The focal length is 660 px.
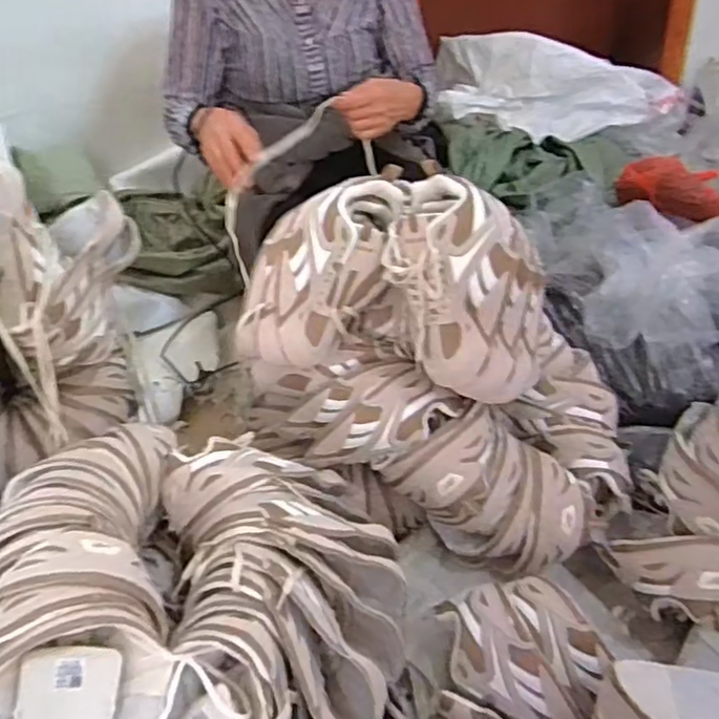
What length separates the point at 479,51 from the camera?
1.795 metres

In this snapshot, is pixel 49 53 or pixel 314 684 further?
pixel 49 53

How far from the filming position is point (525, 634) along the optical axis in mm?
770

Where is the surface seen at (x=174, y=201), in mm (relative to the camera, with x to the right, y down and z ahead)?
(-438, -378, 1530)

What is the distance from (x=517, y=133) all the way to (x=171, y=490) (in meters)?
1.239

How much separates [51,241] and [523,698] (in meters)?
0.776

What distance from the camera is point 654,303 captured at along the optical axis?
1068 millimetres

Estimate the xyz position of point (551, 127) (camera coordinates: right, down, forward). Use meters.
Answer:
(0.557, -0.680, 1.888)

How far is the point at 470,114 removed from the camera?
1728mm

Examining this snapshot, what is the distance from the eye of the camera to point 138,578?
67.1cm

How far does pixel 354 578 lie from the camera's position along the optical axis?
0.773 m

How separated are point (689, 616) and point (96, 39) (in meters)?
1.544

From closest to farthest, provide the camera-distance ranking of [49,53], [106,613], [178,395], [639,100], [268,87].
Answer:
[106,613]
[268,87]
[178,395]
[49,53]
[639,100]

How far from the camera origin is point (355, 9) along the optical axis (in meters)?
1.025

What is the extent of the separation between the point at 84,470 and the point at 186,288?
68.0 centimetres

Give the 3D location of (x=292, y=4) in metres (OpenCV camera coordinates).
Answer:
(-0.106, -0.556, 0.992)

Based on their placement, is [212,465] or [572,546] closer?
[212,465]

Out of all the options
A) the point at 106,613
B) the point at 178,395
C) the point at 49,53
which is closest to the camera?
the point at 106,613

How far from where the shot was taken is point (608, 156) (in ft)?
5.418

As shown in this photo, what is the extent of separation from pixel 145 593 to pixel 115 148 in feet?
3.948

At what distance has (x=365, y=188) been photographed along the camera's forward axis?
817 mm

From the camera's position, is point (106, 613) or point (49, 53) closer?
point (106, 613)

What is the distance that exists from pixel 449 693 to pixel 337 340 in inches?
17.09
